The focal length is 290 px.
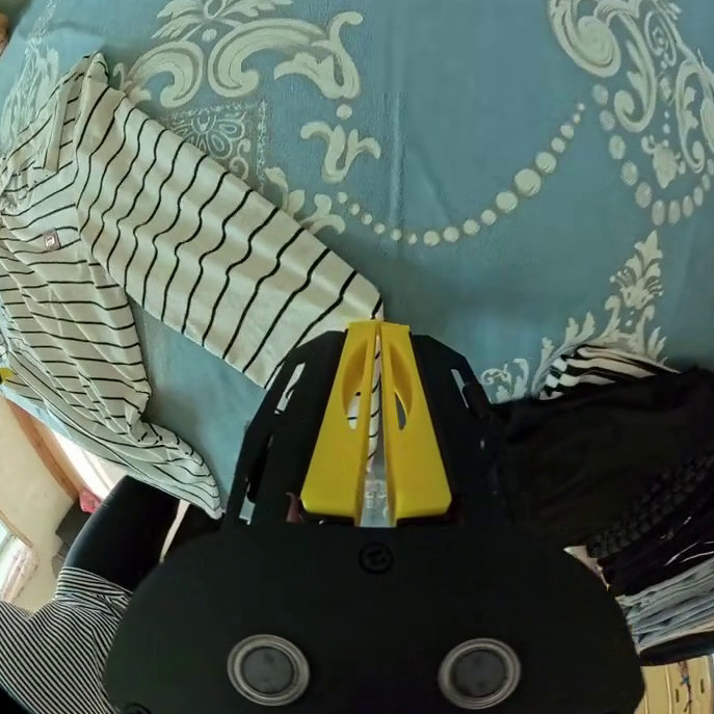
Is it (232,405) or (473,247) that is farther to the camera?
(232,405)

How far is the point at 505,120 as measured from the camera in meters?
0.134

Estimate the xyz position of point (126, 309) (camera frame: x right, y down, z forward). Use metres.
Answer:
(-0.234, -0.043, 0.240)

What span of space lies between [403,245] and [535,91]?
5.85 inches

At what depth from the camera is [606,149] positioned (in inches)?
4.91

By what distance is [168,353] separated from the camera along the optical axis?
27.2 cm

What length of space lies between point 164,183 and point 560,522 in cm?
57.6

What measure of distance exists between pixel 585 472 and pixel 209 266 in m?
0.397

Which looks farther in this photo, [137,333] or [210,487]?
[210,487]

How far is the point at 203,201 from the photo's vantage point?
18.4 cm

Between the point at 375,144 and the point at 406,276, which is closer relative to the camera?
the point at 375,144

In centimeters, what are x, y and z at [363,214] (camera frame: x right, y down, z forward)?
(0.3, -9.7, 18.4)

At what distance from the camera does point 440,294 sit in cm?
20.5

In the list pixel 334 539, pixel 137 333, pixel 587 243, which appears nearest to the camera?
pixel 334 539

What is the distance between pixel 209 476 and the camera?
13.48 inches

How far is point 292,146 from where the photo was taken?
165 millimetres

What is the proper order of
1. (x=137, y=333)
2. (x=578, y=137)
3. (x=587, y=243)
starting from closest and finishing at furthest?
(x=578, y=137) < (x=587, y=243) < (x=137, y=333)

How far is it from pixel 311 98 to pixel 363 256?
11.9cm

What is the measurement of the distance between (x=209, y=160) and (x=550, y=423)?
0.342 meters

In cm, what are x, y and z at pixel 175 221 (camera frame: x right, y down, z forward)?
(-14.8, -10.4, 19.3)

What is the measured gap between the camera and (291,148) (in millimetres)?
166

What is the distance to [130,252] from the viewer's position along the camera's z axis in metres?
0.201

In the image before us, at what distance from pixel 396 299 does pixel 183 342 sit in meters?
0.210
